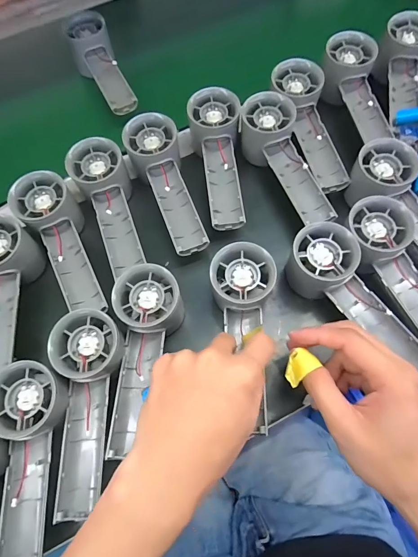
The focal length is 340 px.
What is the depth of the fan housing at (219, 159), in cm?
36.7
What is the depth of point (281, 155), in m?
0.344
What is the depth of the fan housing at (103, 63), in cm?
44.0
